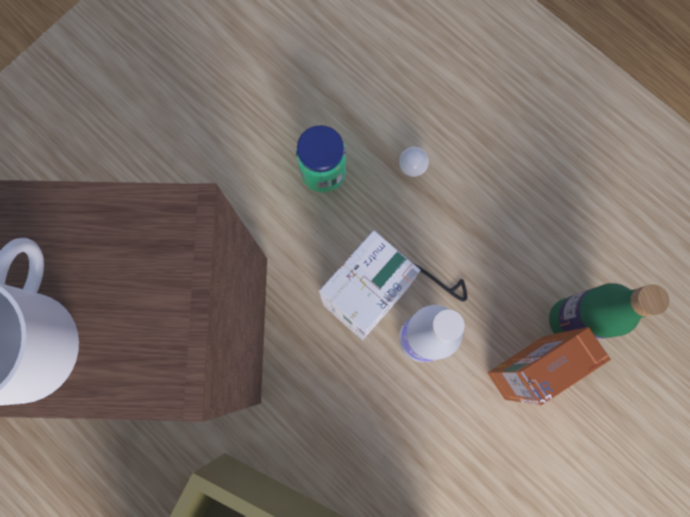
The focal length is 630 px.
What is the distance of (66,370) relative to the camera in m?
0.49

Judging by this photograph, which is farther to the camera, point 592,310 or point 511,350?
point 511,350

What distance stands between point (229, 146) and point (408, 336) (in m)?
0.38

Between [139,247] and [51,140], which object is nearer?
[139,247]

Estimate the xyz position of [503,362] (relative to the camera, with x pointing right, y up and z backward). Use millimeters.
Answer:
(207, -136, -831)

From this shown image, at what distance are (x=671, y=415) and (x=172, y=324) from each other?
0.66 metres

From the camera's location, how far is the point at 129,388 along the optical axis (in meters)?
0.49

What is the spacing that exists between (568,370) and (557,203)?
28.5cm

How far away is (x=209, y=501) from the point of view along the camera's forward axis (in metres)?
0.79

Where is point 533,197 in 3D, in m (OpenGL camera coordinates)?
(0.260, 0.084, -0.873)

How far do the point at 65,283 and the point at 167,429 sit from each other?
368 mm

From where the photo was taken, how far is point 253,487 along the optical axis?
0.71 m

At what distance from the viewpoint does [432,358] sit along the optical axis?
2.281 feet

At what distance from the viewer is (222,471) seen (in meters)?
0.71

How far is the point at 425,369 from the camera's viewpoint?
83.1cm

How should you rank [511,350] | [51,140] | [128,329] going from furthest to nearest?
[51,140]
[511,350]
[128,329]

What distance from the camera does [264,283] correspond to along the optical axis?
0.83 metres

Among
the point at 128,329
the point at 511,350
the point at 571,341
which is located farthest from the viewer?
the point at 511,350

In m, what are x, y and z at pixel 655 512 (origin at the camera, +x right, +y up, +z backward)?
(0.391, -0.320, -0.798)

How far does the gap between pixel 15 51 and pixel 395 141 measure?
1.31m

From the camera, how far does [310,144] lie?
0.79m

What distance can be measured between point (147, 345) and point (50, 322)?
7.4 cm
